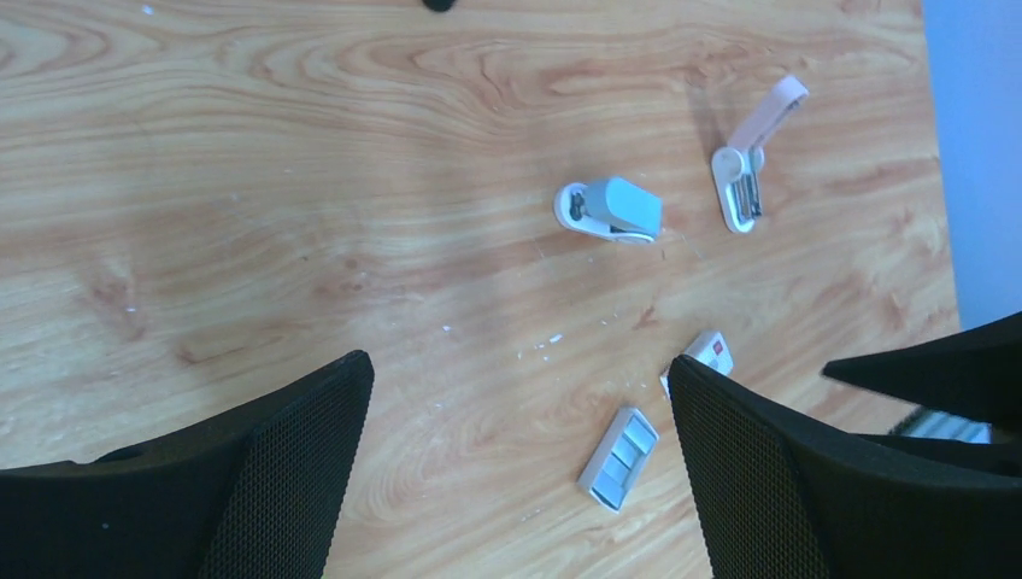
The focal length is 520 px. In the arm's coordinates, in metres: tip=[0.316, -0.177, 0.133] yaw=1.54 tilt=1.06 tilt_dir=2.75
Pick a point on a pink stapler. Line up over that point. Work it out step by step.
Pink stapler: pixel (739, 159)
Spot straight below the gripper: (386, 347)
Gap right in the image ≈ 0.239 m
Gap up in the image ≈ 0.132 m
Image right, in the arm's axes = (cos(yaw), sin(yaw)) = (cos(1.54), sin(1.54)) = (0.031, 1.000)
Image up, in the arm's axes = (-sin(yaw), cos(yaw)) = (-1.000, 0.031)
Move = gap right × image right + gap up × image up = 0.239 × (0.031, 1.000) + 0.132 × (-1.000, 0.031) = (-0.125, 0.243) m
Goal = tip + move = (0.316, -0.177) + (-0.125, 0.243) = (0.191, 0.066) m
Distance to move = √((-0.125)² + 0.243²) = 0.273 m
Lined up already (within 0.02 m)? 0.273 ≥ 0.02, so no
